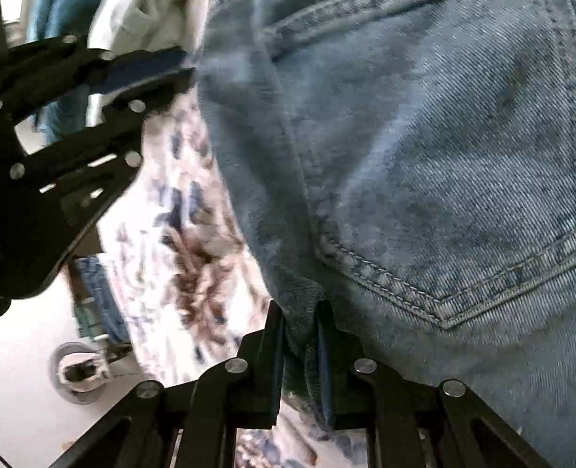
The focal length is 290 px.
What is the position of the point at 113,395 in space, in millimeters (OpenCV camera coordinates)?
(-1330, 1207, 1607)

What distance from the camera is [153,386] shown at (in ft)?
0.218

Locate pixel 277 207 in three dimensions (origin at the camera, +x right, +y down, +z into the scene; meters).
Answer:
(-0.005, -0.013, 0.139)

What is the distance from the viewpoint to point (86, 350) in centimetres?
149.5

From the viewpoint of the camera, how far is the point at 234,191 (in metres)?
0.145

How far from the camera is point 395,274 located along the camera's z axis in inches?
4.77

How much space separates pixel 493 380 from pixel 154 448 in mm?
141

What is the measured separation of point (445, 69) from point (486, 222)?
2.44 inches

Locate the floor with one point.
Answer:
[19, 367]

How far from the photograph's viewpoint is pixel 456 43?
0.079 m

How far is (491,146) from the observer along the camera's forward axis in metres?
0.084

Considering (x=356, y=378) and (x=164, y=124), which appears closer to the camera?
(x=356, y=378)

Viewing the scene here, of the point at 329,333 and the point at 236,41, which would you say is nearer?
the point at 329,333

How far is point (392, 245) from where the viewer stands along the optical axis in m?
0.122

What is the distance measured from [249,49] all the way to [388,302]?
159 mm

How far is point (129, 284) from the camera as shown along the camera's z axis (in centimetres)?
58.2

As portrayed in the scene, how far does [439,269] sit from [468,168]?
4.4 cm

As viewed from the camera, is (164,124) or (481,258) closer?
(481,258)
